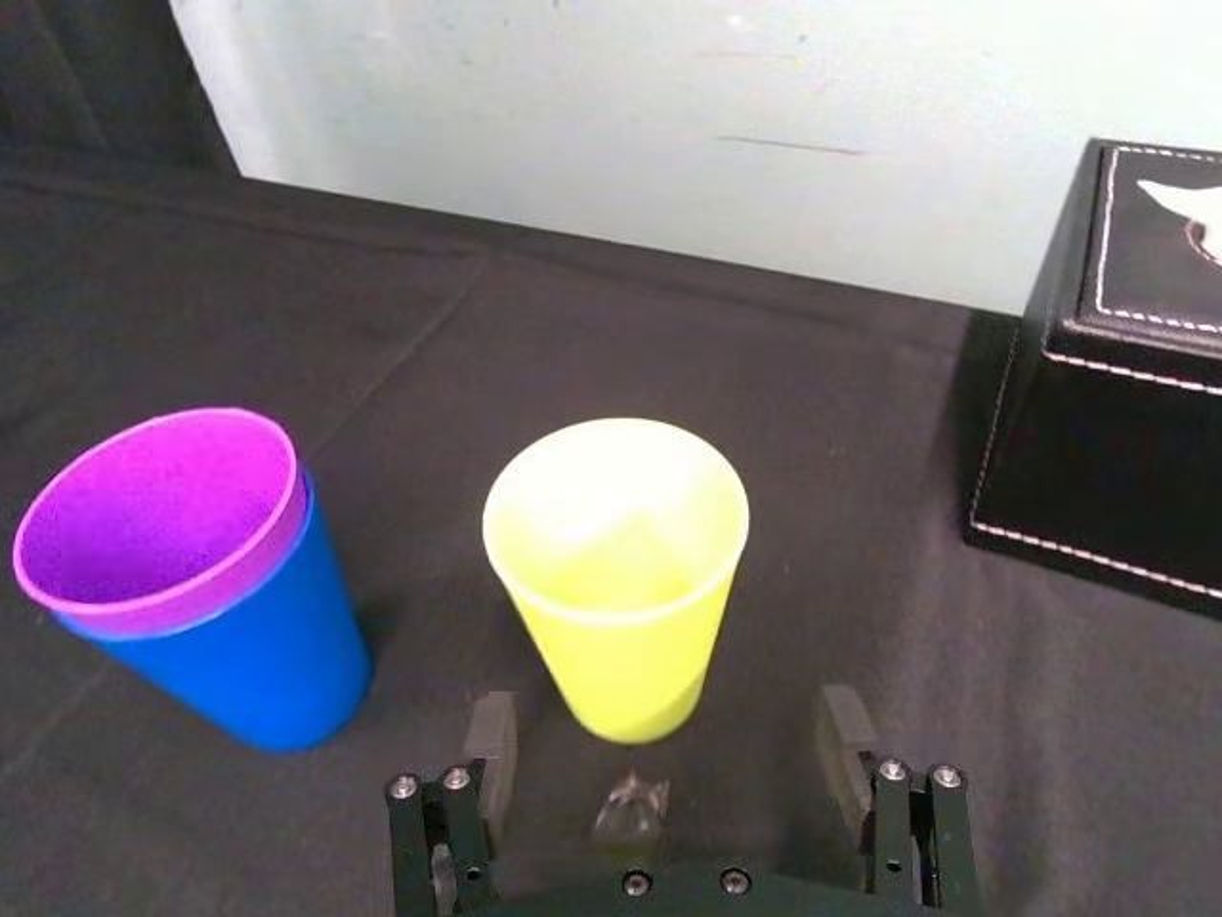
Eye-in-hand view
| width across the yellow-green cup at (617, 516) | 2.3 in |
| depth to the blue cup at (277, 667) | 7.6 in |
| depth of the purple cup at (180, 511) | 8.3 in |
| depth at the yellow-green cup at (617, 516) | 8.5 in |
